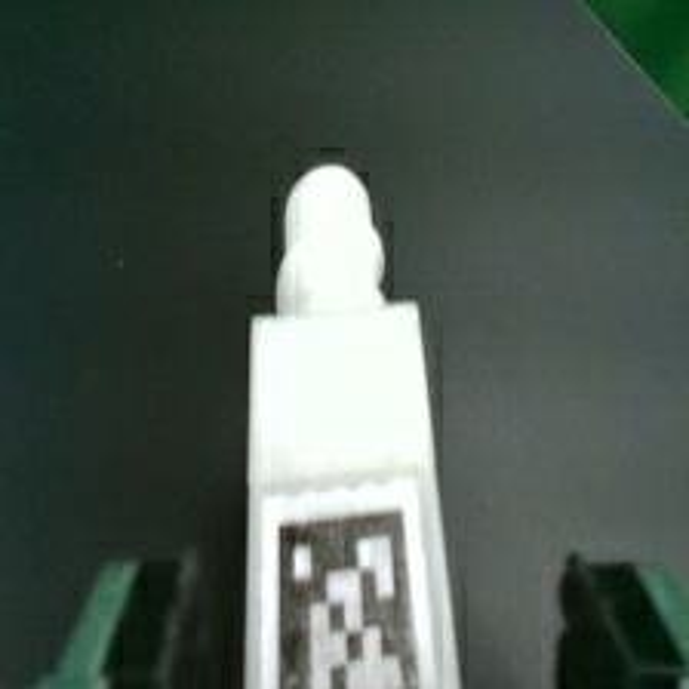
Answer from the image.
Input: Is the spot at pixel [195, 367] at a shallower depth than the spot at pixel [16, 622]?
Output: Nope
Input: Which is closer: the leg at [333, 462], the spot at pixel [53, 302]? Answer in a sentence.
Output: The leg at [333, 462] is the nearer one.
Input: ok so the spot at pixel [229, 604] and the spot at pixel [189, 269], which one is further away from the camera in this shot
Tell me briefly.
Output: The spot at pixel [189, 269], I'd say.
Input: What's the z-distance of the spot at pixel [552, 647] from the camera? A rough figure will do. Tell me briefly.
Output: Depth: 103 mm.
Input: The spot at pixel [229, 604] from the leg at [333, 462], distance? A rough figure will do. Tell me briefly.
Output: Around 38 mm, point to point.
